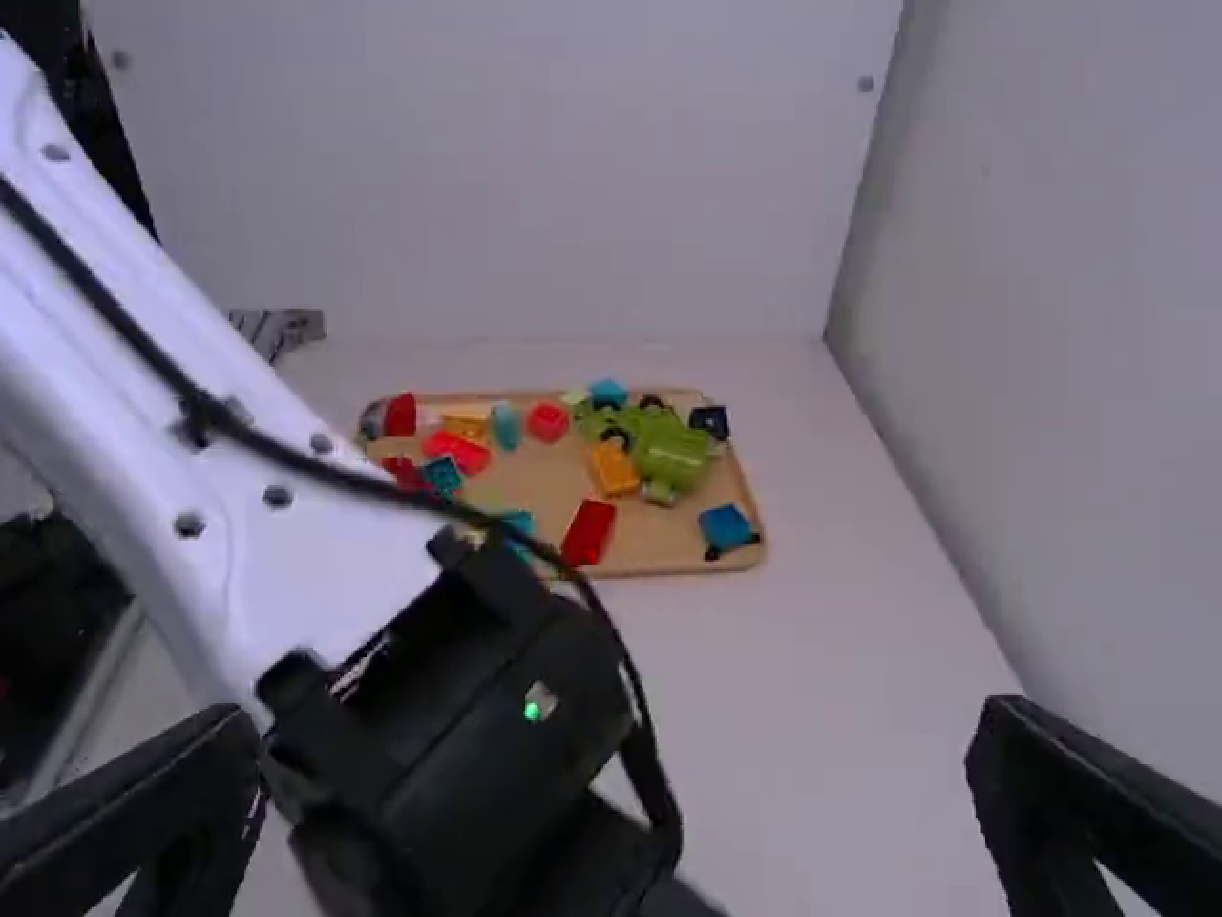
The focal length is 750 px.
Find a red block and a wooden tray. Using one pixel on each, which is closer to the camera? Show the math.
Red block: pixel (587, 535), depth ≈ 63.9 cm
Wooden tray: pixel (541, 478), depth ≈ 72.4 cm
Comparison: 63.9 < 72.4
Closer to the camera: red block
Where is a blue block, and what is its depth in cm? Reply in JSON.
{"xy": [506, 419], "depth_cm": 75.2}
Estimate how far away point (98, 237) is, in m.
0.174
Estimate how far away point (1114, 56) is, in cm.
51.2
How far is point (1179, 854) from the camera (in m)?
0.061
